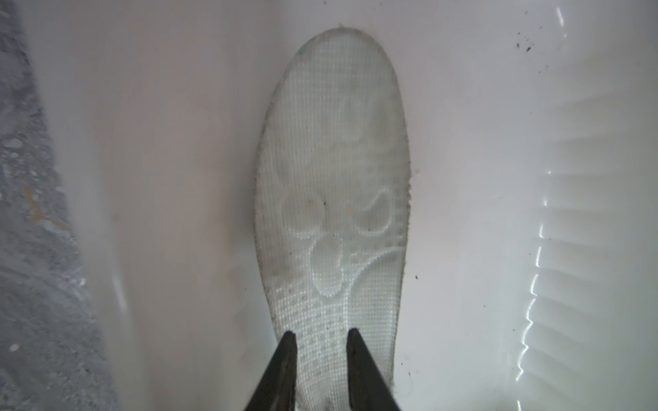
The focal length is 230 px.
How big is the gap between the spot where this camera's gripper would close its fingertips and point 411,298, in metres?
0.076

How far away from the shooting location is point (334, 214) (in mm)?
120

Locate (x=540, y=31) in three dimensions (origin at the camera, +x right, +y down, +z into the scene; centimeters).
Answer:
(13.3, -10.2, 14.0)

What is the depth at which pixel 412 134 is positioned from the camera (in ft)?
0.402

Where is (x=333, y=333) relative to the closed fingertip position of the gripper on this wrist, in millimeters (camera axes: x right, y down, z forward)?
(6, 16, 38)

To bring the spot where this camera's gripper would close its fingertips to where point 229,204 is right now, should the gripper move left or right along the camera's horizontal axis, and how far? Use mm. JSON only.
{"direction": "left", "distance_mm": 45}

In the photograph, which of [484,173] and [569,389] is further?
[569,389]

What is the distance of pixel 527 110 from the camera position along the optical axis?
14.8 centimetres

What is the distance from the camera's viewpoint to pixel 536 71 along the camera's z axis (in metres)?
0.145

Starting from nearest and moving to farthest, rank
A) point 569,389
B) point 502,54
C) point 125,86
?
point 125,86
point 502,54
point 569,389

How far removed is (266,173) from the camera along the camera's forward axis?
10.6 centimetres

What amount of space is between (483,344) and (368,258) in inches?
5.09

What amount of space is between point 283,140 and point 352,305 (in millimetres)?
94

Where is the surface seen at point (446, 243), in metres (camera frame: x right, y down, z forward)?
(0.078, 0.020, 0.146)

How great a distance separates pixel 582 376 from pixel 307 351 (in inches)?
7.67

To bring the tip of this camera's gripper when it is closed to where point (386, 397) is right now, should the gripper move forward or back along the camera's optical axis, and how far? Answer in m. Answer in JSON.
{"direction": "back", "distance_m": 0.033}

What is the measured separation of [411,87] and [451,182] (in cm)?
5.8

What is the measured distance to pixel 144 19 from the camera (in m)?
0.090

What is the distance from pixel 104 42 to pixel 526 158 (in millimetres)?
232

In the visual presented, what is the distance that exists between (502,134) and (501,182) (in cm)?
2.9

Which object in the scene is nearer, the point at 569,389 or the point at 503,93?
the point at 503,93

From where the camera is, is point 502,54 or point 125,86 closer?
point 125,86

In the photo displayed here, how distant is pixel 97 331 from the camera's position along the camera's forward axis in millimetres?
105

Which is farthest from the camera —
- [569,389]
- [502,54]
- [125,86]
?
[569,389]

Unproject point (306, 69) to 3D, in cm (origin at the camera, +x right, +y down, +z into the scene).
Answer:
(-0.7, -5.8, 10.1)

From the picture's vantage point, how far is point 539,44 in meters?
0.142

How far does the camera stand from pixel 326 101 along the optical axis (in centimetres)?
10.6
